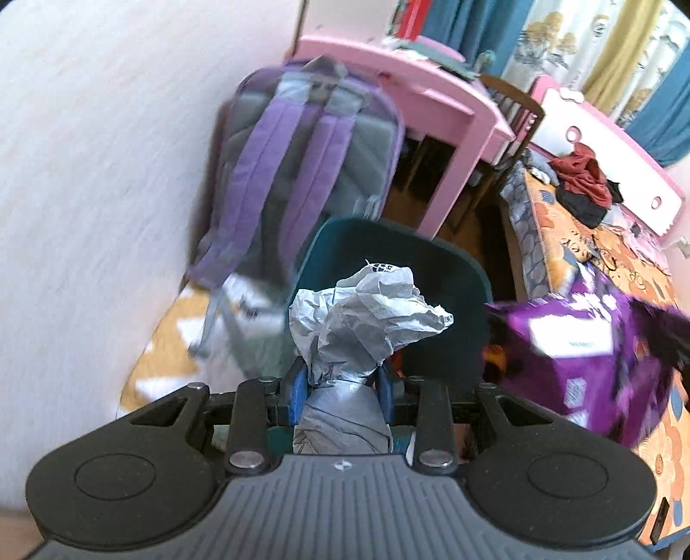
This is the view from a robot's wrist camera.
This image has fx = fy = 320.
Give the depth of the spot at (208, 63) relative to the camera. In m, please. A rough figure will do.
0.37 m
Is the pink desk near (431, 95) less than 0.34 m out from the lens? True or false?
False
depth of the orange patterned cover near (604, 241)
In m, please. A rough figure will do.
1.20 m
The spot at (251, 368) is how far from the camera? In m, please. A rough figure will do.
0.53 m
